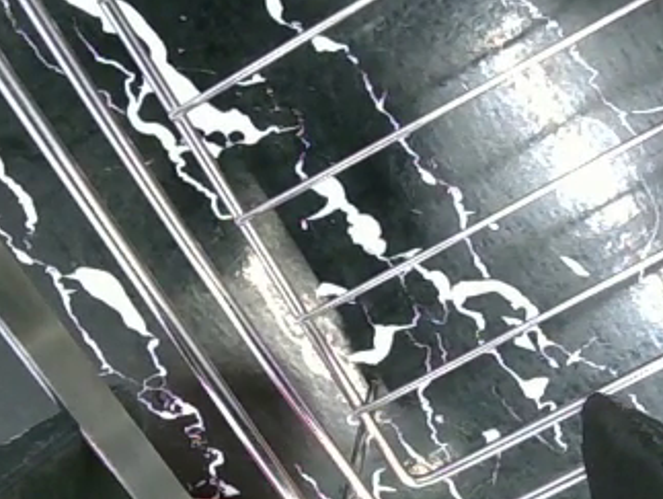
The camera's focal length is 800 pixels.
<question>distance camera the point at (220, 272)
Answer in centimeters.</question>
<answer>23 centimeters</answer>
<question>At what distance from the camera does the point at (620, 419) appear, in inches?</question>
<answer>5 inches</answer>
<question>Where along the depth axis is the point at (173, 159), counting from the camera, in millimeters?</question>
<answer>222 millimeters</answer>
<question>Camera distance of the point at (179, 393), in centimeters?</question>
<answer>24 centimeters</answer>
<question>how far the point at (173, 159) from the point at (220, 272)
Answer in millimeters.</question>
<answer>34 millimeters</answer>
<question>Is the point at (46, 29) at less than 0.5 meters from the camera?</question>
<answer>yes</answer>
